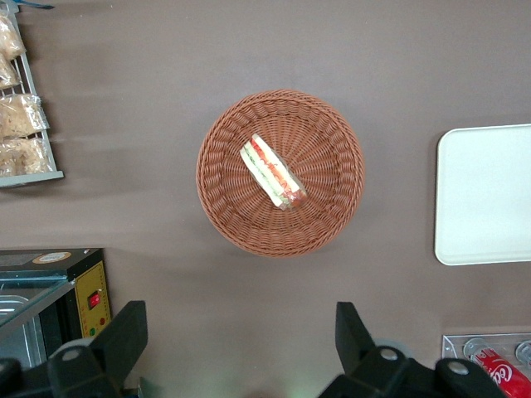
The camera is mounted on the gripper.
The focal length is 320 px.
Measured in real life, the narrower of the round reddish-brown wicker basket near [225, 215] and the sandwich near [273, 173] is the sandwich.
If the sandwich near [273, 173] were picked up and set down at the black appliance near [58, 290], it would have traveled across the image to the left.
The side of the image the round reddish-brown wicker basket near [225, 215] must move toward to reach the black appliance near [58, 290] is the left.
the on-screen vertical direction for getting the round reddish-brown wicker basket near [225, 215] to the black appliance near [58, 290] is down
